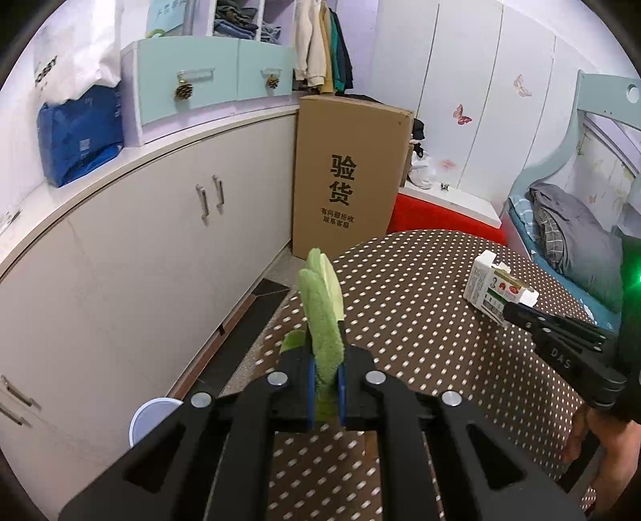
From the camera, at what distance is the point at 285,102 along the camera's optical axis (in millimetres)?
917

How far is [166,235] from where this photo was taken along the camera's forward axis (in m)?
0.525

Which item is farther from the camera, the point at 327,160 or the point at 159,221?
the point at 327,160

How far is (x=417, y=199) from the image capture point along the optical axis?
4.103ft

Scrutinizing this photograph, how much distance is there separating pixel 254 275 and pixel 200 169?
58.9 cm

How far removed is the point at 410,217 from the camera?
1.272m

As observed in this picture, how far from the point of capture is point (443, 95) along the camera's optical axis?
108.2 cm

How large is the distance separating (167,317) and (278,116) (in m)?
0.777

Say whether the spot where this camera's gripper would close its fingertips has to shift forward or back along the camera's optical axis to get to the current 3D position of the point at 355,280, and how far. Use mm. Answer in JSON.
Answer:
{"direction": "forward", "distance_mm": 130}

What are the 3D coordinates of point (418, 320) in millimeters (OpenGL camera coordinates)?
(96, -51, -226)

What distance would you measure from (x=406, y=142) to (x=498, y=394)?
2.941ft

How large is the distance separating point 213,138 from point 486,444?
2.374 feet

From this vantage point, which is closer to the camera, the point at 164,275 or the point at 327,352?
the point at 327,352

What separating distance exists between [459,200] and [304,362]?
1510mm

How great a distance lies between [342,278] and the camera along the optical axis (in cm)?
26.0

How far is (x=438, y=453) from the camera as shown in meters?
0.053

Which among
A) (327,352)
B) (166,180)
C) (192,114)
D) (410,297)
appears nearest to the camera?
(327,352)

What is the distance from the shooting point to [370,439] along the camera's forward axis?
14.3 cm

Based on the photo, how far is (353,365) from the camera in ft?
0.288

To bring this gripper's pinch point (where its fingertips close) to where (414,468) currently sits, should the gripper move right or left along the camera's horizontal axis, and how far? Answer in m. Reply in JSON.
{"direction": "right", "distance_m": 0.022}

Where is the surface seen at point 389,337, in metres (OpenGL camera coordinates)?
(0.061, -0.063, -0.210)

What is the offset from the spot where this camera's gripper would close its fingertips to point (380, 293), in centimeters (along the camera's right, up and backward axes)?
(6.1, 0.8, -11.9)

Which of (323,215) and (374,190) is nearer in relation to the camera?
(374,190)

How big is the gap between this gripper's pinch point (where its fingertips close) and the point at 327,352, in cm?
4.1

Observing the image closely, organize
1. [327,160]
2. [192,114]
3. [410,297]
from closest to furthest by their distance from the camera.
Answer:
[410,297] → [192,114] → [327,160]

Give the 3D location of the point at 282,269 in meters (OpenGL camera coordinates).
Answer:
(-0.202, -0.010, -1.265)

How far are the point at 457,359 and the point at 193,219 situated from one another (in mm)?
667
